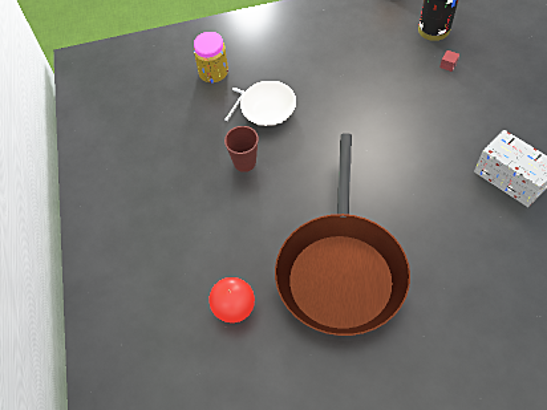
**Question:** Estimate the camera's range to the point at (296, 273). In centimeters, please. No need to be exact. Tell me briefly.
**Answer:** About 126 centimeters.

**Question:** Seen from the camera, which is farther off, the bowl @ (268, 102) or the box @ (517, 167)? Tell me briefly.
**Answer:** Looks like the bowl.

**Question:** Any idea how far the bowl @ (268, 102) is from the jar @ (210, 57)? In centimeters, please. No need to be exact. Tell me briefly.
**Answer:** I'd say 16 centimeters.

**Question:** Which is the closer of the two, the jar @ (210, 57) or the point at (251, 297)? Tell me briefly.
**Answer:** Going with the point at (251, 297).

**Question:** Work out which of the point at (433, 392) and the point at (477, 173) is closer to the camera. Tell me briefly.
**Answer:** The nearer one is the point at (433, 392).

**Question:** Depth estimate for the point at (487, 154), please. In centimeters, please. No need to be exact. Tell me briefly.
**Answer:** Looks like 128 centimeters.

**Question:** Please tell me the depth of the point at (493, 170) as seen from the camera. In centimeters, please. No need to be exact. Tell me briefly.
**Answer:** I'd say 131 centimeters.

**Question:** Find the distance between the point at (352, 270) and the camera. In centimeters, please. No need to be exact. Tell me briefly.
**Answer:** Roughly 126 centimeters.

